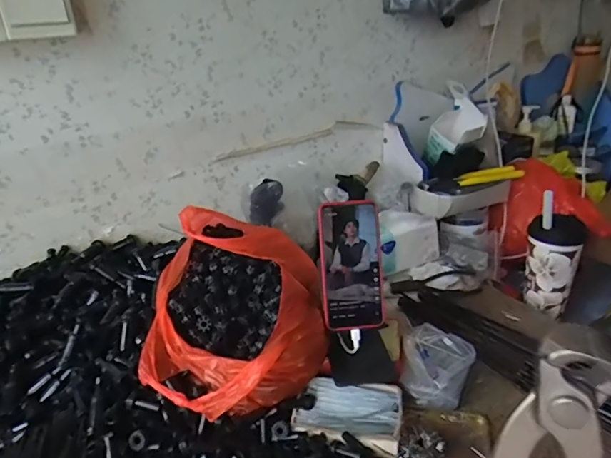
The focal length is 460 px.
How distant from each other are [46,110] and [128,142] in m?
0.123

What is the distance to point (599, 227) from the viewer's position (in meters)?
0.856

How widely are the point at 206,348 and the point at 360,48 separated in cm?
65.1

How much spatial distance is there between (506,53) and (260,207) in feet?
2.271

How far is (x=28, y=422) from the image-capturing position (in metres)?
0.541

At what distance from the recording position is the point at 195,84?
30.71 inches

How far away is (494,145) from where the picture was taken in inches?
38.32

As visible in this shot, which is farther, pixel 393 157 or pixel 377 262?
pixel 393 157

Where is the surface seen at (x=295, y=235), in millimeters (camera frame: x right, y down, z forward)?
(-17, 11, 821)

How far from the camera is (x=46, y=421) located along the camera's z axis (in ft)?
1.717

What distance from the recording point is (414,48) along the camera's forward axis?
961 mm

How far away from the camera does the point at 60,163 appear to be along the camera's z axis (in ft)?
2.388

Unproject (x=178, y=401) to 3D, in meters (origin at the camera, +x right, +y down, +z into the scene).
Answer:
(-0.144, 0.195, 0.517)

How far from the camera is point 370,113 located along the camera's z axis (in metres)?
0.961

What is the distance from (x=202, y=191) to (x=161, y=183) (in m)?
0.077

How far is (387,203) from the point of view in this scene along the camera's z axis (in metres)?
0.901

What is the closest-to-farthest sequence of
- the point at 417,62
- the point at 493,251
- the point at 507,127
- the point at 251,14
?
the point at 251,14 → the point at 493,251 → the point at 417,62 → the point at 507,127

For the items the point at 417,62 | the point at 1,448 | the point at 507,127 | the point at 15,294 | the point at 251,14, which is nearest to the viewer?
the point at 1,448

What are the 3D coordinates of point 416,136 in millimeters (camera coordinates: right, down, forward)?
(245, -204, 1013)

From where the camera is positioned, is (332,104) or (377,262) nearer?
(377,262)

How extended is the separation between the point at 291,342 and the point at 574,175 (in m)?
0.875

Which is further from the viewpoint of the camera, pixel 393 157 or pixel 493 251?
pixel 393 157

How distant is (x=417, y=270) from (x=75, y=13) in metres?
0.687
